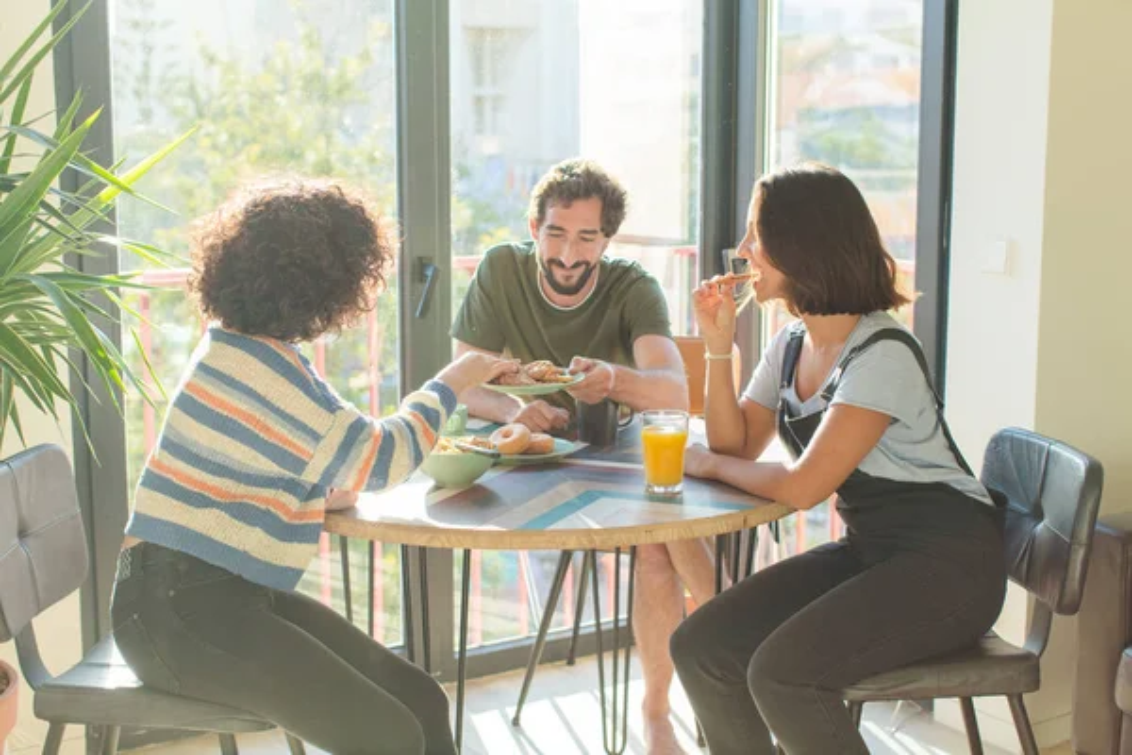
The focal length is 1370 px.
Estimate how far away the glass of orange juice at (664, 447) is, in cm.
216.8
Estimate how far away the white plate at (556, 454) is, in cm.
236.3
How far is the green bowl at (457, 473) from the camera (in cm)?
221.1
